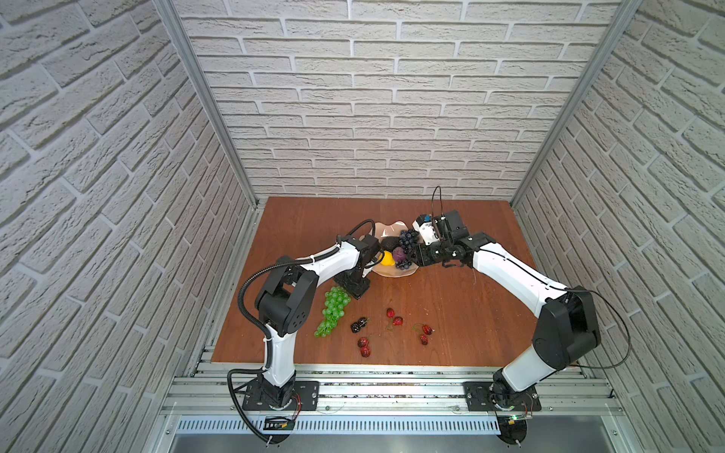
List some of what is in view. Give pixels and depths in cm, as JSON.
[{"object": "purple fake fig", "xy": [398, 253], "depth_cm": 100.1}, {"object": "aluminium front rail frame", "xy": [354, 401], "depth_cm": 74.8}, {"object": "black fake berry pair", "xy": [355, 327], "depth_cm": 86.0}]
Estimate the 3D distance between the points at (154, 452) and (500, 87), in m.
1.420
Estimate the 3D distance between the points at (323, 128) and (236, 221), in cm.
52.8
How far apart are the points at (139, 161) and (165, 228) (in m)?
0.181
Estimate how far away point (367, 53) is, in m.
0.819
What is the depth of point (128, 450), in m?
0.625
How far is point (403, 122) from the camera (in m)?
0.999
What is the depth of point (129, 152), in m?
0.613
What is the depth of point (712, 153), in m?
0.539
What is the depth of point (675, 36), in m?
0.616
